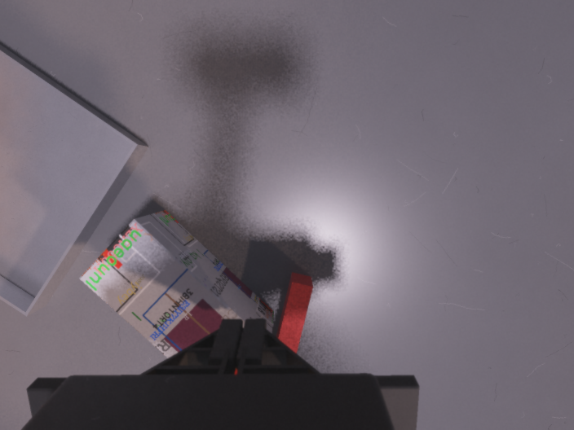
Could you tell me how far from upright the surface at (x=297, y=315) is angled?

90 degrees.

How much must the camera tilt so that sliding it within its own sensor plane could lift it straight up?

84 degrees.

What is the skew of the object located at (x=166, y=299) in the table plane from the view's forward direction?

49 degrees.

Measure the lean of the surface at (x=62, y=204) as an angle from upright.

90 degrees.

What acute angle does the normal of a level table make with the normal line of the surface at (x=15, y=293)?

90 degrees.

